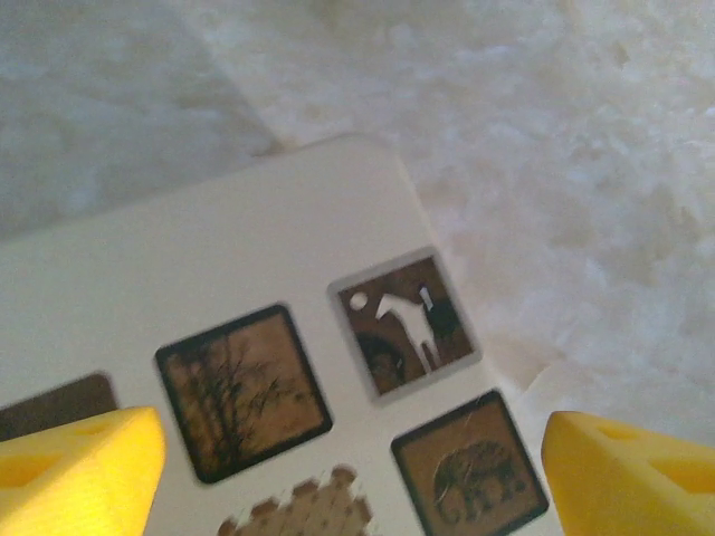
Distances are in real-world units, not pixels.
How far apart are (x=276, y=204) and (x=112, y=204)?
0.119 metres

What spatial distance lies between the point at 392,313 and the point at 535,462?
0.204 feet

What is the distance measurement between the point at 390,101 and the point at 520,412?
179mm

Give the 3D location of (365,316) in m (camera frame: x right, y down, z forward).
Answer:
(0.005, 0.013, 0.130)

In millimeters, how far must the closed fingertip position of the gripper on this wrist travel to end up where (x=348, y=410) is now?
31

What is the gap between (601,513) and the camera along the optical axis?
7.5 centimetres

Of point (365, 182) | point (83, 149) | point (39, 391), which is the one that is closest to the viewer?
point (39, 391)

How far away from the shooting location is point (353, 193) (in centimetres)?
13.8

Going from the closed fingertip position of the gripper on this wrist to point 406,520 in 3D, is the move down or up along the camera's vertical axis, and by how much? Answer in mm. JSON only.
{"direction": "down", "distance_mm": 35}

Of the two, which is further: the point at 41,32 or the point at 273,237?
the point at 41,32

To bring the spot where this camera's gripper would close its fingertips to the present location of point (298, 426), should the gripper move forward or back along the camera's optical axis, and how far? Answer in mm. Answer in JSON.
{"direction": "forward", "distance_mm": 28}

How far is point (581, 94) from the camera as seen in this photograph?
0.873ft

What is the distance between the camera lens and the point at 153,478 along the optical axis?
9.2 centimetres

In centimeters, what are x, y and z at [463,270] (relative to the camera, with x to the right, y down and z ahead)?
(5.9, 0.0, 23.1)

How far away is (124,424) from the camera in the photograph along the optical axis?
0.081 metres

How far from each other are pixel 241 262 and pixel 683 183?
0.277 metres

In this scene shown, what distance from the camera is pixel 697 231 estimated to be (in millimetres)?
260

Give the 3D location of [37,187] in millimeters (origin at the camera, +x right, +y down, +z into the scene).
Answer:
(-147, -40, 204)

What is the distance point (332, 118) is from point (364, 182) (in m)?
0.111

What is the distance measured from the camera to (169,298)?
122mm

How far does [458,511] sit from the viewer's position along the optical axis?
0.124m

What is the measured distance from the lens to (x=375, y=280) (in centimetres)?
13.3

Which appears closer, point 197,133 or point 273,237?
point 273,237

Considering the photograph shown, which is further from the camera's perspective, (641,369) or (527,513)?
(641,369)

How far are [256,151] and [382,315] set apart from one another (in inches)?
5.23

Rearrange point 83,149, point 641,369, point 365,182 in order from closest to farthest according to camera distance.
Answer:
point 365,182
point 83,149
point 641,369

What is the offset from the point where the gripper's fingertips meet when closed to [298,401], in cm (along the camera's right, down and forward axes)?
(-1.5, 0.2, 2.9)
